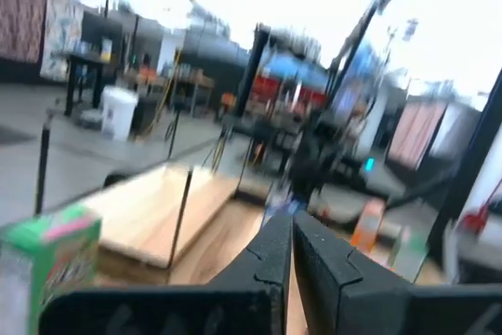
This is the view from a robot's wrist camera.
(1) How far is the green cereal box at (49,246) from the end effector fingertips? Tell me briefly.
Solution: My estimate: 252 mm.
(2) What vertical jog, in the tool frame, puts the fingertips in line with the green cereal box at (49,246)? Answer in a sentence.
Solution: You'd move 96 mm down.
